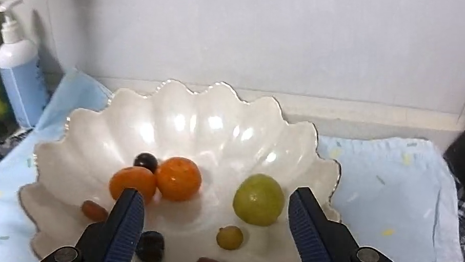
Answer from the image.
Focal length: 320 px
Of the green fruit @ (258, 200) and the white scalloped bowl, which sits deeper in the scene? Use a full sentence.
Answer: Given the green fruit @ (258, 200) and the white scalloped bowl, the farther one from the lens is the white scalloped bowl.
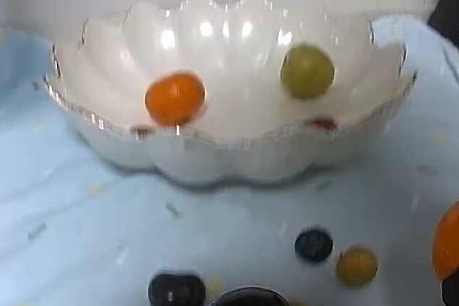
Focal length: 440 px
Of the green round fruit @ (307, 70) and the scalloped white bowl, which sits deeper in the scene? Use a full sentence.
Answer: Given the green round fruit @ (307, 70) and the scalloped white bowl, the farther one from the lens is the green round fruit.
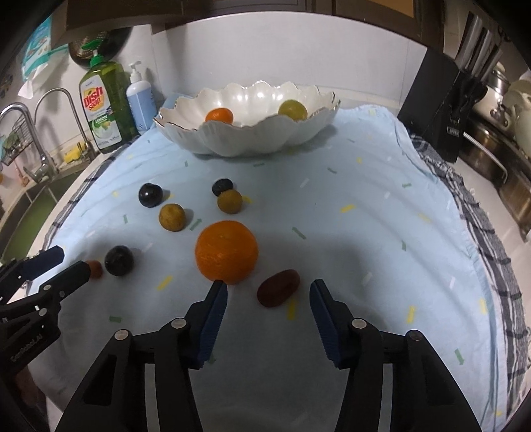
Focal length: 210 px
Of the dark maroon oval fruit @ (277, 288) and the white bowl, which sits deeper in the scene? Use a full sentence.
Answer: Given the dark maroon oval fruit @ (277, 288) and the white bowl, the farther one from the lens is the white bowl.
